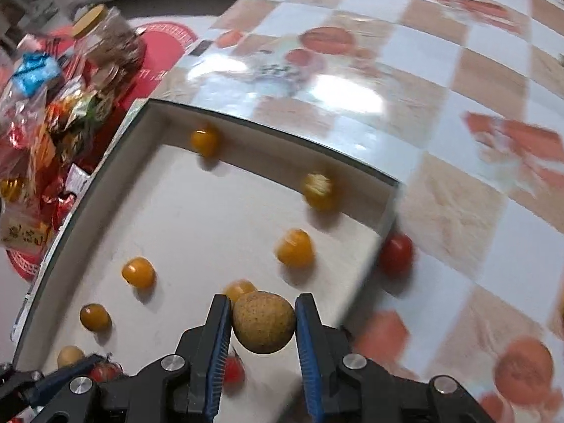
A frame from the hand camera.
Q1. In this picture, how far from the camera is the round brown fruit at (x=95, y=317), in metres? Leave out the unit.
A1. 0.199

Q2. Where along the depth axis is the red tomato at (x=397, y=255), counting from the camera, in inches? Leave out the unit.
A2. 6.1

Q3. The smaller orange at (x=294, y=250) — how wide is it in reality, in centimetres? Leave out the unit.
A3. 2.2

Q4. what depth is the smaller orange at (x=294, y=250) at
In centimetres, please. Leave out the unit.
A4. 16.9

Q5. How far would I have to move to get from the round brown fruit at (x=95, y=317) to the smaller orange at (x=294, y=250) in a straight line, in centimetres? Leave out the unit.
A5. 15.6

